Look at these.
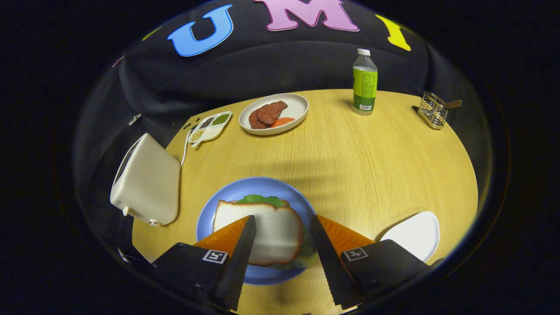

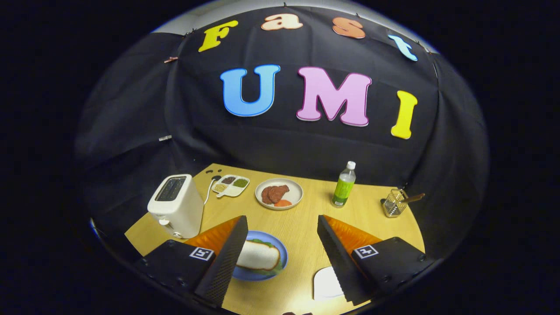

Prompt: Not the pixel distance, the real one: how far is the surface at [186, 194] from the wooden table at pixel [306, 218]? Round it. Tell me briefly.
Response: Somewhere around 42 cm.

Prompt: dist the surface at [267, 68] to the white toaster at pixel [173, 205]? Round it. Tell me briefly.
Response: Somewhere around 76 cm.

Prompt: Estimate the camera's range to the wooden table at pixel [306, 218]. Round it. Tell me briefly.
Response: Maybe 48 cm.

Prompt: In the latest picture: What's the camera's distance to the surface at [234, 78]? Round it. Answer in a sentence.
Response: The surface at [234, 78] sits about 61 cm away.

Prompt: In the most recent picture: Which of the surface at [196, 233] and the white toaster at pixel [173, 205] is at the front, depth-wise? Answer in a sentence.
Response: The closer one is the white toaster at pixel [173, 205].

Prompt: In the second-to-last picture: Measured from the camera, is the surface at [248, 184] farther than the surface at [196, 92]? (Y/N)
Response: N

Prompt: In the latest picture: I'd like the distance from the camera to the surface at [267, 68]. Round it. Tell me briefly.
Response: About 56 cm from the camera.

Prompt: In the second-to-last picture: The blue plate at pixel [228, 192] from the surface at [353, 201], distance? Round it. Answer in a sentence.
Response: I'd say 21 cm.

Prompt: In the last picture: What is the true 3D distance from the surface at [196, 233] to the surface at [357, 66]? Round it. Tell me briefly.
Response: Around 102 cm.

